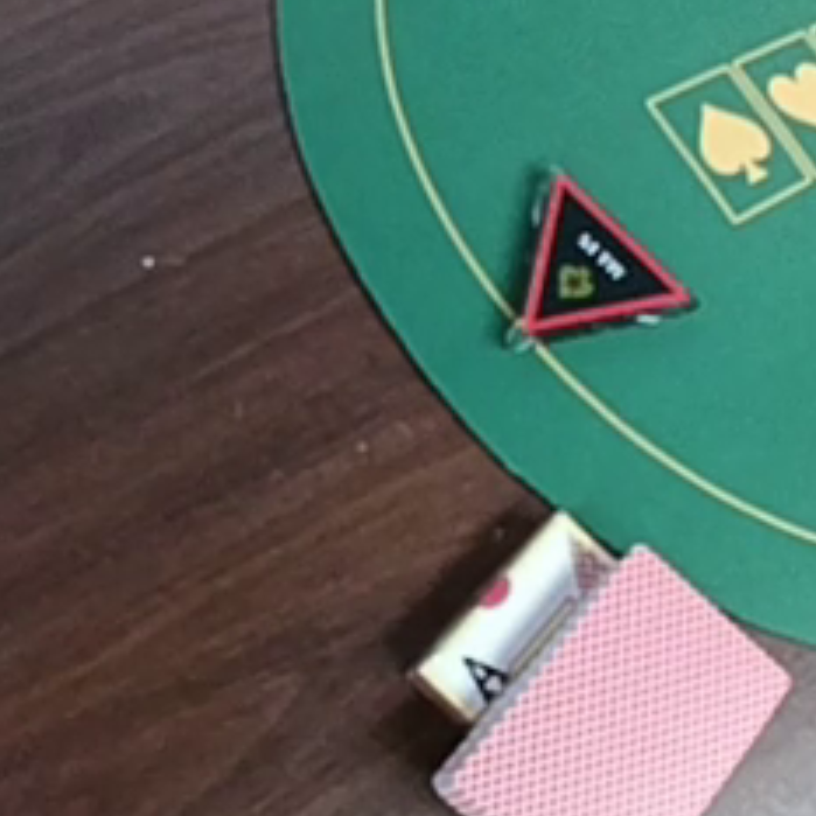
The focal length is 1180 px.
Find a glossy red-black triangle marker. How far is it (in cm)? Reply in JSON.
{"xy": [597, 278], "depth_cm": 37.6}
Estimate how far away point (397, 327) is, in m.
0.371
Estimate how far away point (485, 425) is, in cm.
37.0
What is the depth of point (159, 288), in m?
0.362
